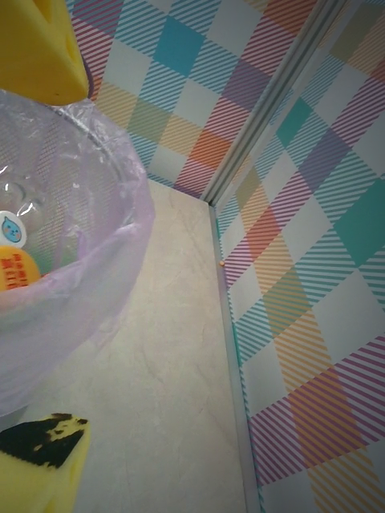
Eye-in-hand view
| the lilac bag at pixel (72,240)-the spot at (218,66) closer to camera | The lilac bag at pixel (72,240) |
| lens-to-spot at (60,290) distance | 5 inches |
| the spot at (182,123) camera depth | 31 inches |
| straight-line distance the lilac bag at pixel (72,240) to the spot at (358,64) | 21 inches |
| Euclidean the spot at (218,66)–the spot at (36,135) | 22 inches |
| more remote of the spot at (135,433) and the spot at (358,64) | The spot at (358,64) |
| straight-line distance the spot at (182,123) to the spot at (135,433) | 27 inches |
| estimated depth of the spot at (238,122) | 31 inches |
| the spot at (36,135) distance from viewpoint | 11 inches |
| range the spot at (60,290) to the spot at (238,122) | 30 inches |
